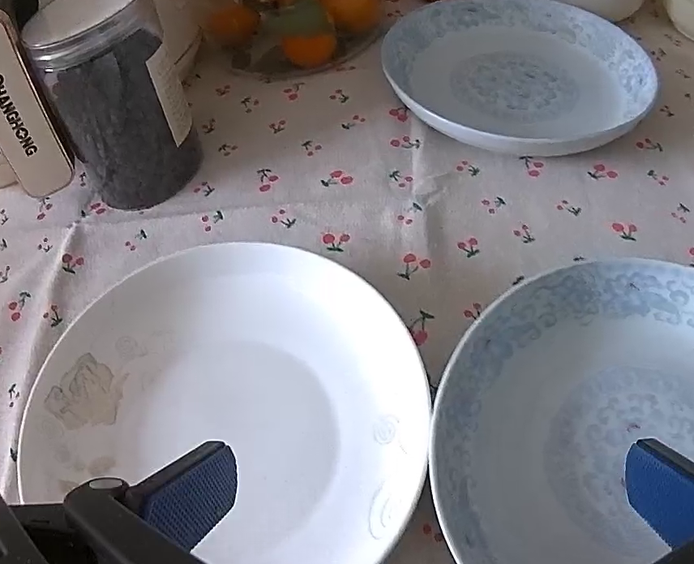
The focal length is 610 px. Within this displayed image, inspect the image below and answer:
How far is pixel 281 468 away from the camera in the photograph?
235 millimetres

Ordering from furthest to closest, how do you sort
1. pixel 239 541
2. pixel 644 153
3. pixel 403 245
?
pixel 644 153 → pixel 403 245 → pixel 239 541

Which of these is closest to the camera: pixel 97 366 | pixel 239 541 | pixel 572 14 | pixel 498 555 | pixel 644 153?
pixel 498 555

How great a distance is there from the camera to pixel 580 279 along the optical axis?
0.807 feet

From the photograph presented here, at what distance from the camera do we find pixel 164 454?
24.5 cm

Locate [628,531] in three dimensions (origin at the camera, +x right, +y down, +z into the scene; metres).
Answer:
(0.104, 0.095, 0.196)

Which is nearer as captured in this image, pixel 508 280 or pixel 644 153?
pixel 508 280

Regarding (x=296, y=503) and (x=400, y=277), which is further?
(x=400, y=277)

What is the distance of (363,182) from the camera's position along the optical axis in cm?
33.0

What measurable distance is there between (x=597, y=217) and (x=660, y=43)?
218 mm

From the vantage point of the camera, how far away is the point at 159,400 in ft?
0.854

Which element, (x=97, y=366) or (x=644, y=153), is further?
(x=644, y=153)

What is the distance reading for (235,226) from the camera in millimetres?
322

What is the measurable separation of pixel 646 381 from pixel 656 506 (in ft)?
0.421

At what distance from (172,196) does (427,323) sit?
174 mm

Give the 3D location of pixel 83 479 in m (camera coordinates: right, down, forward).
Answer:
(-0.117, 0.083, 0.237)

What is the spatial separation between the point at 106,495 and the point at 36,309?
256mm

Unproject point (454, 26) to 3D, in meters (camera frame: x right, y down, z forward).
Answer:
(0.073, -0.186, 0.406)

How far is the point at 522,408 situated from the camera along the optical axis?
0.233 metres

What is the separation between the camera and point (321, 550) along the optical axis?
20.9 centimetres

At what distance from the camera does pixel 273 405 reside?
0.252m

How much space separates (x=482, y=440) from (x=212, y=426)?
11.3cm

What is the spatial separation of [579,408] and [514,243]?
0.097 metres
